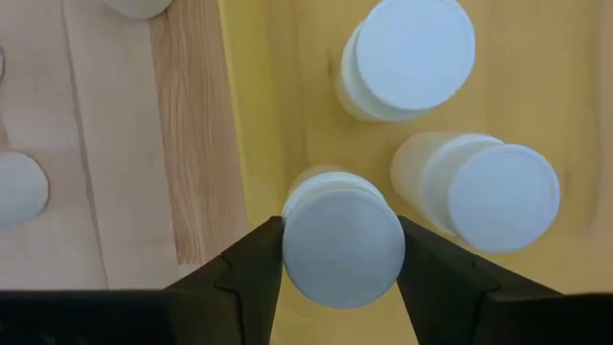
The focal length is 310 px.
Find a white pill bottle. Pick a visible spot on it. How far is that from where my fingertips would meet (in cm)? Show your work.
Where the fingertips would meet: pixel (337, 227), depth ≈ 10.9 cm
White pill bottle: pixel (344, 251), depth ≈ 9.0 cm
Forward = object depth - fingertip depth = 9.0 - 10.9 = -1.9 cm
Right of the fingertips ≈ 0.0 cm
Down from the fingertips ≈ 0.4 cm
Distance = sqrt(forward^2 + right^2 + down^2) = sqrt((-1.9)^2 + 0.0^2 + 0.4^2) = 1.9 cm
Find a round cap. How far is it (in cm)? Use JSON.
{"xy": [292, 253], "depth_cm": 9.0}
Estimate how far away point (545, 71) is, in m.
0.16
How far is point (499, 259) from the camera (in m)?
0.17
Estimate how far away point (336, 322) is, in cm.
18.2
